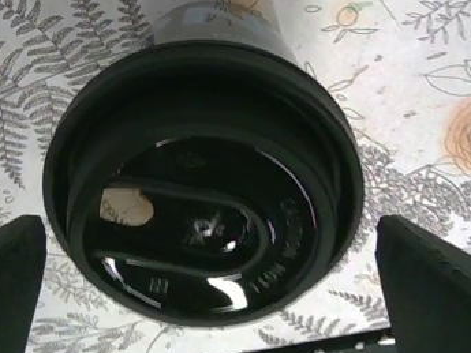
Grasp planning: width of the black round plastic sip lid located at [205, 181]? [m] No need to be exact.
My estimate is 0.08 m.
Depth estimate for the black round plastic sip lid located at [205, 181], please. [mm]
Roughly 145 mm from the viewpoint.
